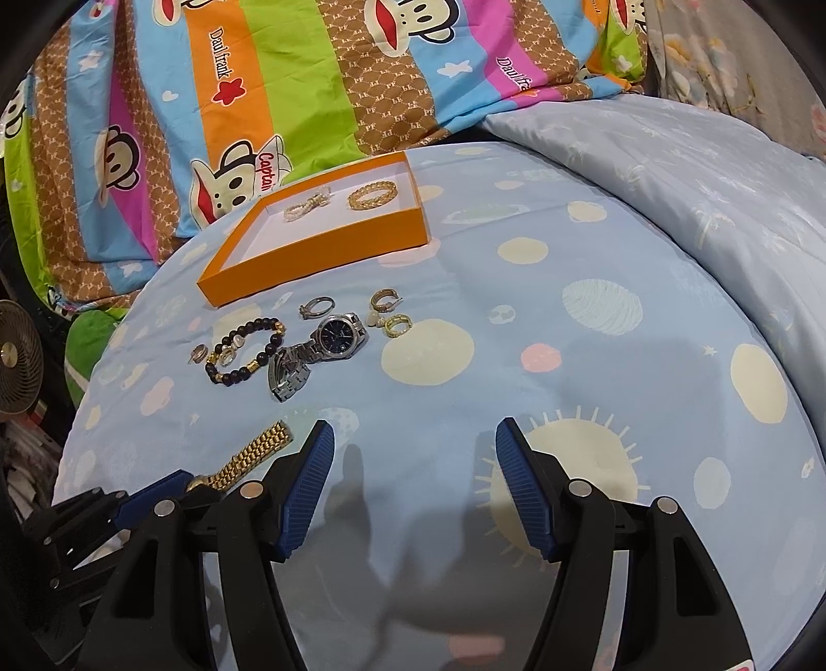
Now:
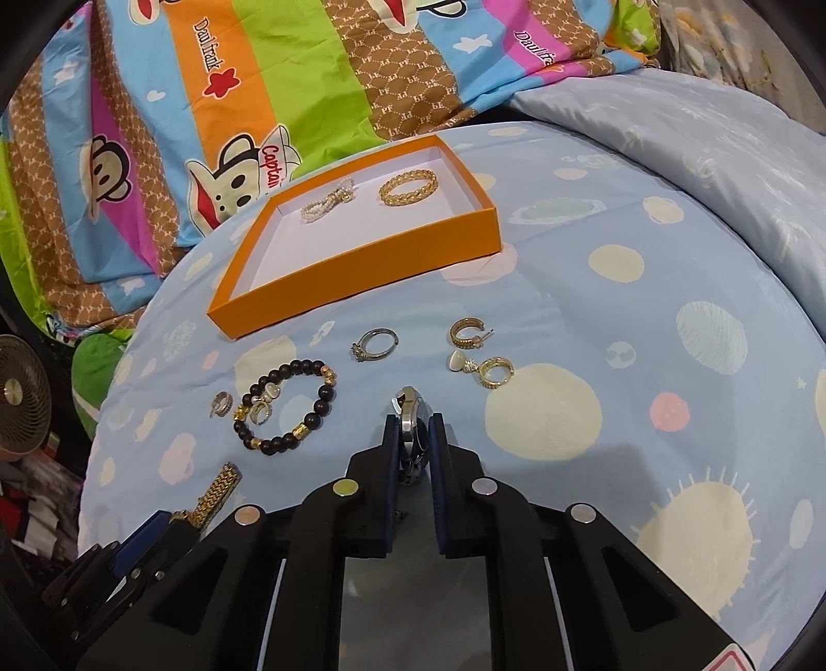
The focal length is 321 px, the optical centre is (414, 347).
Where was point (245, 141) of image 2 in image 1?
[245, 146]
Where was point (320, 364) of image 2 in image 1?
[275, 320]
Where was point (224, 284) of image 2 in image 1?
[213, 263]
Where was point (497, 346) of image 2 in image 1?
[403, 308]
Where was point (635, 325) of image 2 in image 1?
[522, 294]
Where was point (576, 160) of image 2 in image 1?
[520, 174]
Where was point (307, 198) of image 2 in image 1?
[291, 201]
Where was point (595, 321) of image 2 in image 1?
[486, 291]
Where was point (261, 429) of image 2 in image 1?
[226, 369]
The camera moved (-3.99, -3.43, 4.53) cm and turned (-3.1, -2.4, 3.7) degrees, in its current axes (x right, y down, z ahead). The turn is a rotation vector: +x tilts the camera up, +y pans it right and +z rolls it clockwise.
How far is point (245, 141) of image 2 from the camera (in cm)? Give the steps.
Same point in image 1: (245, 146)
Lens distortion: too large to triangulate
Estimated depth ≈ 38.9 cm
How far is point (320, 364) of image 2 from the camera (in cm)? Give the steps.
Same point in image 1: (275, 320)
Lens distortion: too large to triangulate
Estimated depth ≈ 17.0 cm
